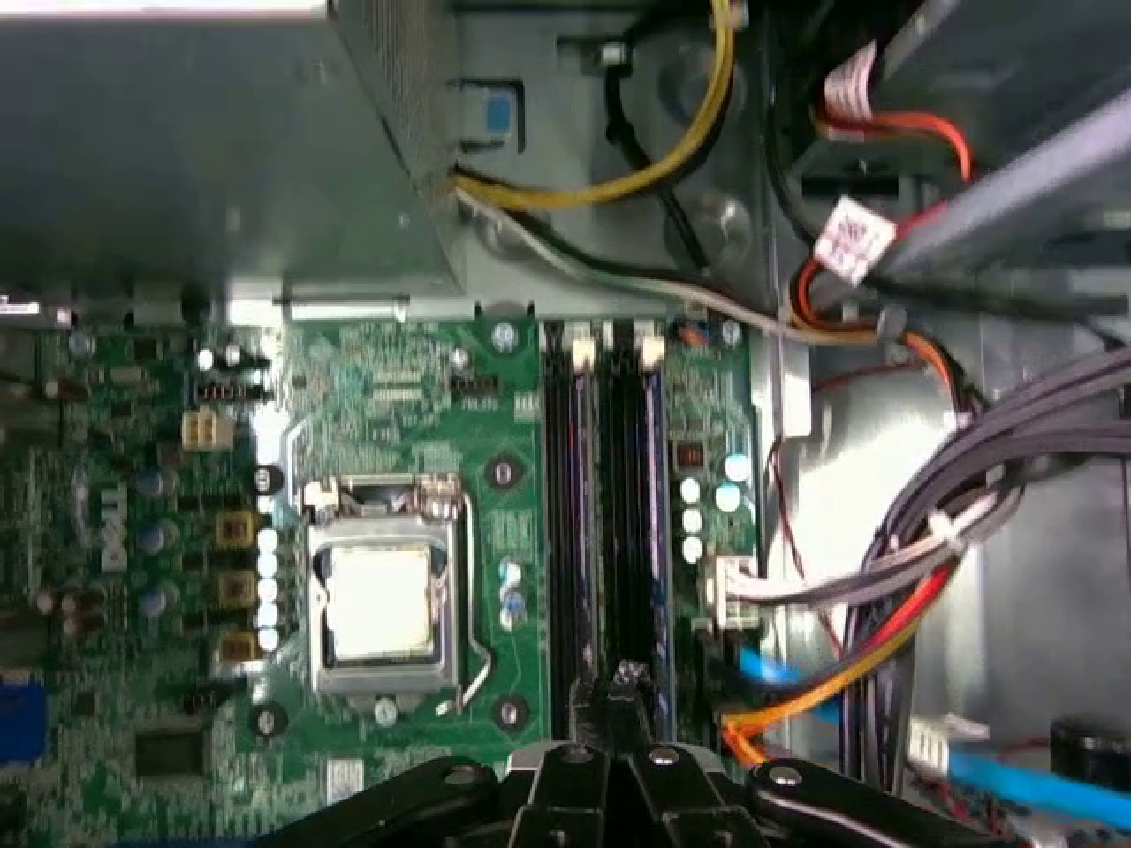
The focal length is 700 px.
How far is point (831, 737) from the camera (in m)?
0.223
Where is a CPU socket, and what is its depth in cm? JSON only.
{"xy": [382, 530], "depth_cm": 21.5}
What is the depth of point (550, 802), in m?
0.095
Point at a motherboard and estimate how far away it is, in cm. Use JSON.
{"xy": [315, 557], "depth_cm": 21.3}
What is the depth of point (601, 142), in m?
0.238
